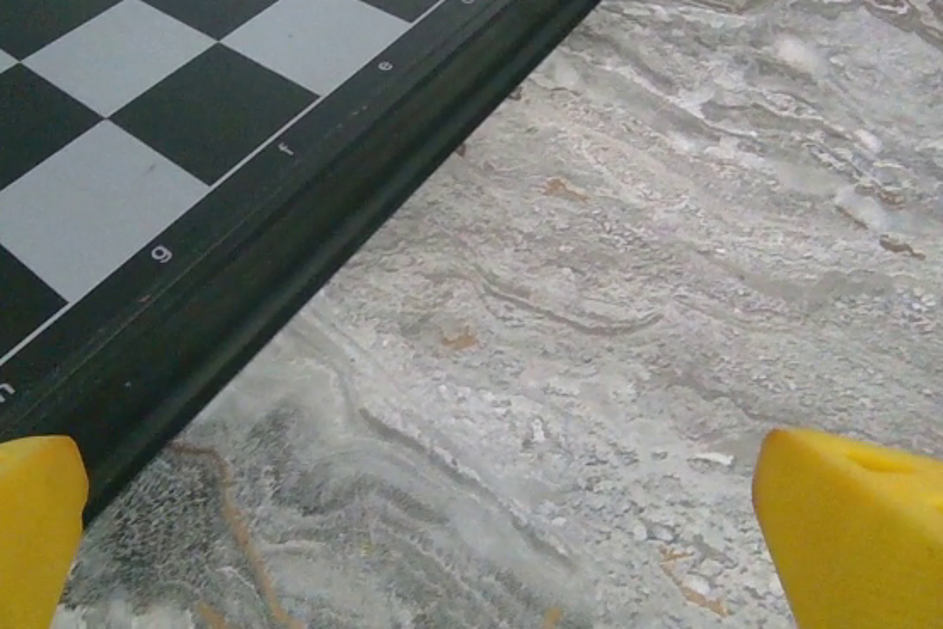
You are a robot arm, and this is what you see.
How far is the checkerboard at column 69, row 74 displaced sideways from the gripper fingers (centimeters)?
That's 9.7 centimeters left.
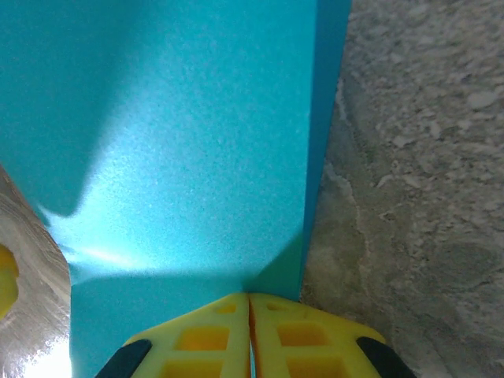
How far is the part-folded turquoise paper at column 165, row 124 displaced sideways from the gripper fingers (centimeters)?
That's 2.3 centimeters left.
